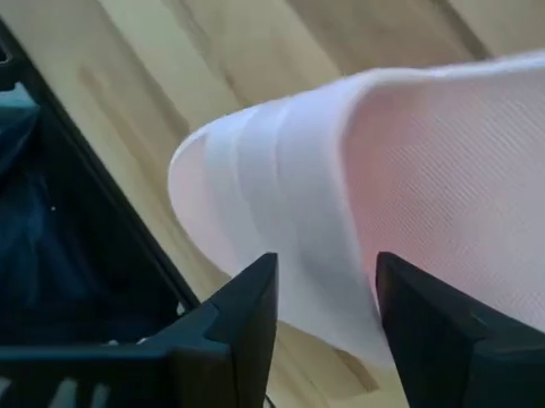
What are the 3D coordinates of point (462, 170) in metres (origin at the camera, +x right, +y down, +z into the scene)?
(0.065, -0.011, 0.122)

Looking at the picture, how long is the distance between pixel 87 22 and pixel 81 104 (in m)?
0.058

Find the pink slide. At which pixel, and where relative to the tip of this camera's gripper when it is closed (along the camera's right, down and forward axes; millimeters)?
[471,170], offset (50, -30, 13)

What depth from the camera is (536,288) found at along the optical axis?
0.397ft

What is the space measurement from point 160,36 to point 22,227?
22.73 inches

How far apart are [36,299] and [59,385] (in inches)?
26.79

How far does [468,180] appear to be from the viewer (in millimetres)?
122

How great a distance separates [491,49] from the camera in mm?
114

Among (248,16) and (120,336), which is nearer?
(248,16)

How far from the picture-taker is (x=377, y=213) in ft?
0.437

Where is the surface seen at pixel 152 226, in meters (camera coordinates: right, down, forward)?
(-0.083, 0.016, 0.264)

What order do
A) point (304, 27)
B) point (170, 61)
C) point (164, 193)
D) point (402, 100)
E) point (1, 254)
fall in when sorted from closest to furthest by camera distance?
1. point (402, 100)
2. point (304, 27)
3. point (170, 61)
4. point (164, 193)
5. point (1, 254)

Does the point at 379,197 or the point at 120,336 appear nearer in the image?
the point at 379,197

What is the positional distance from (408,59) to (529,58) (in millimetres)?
38

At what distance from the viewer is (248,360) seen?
68mm

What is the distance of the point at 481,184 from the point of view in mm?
121

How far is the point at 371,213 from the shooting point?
0.133 m

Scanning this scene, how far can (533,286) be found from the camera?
0.121 metres
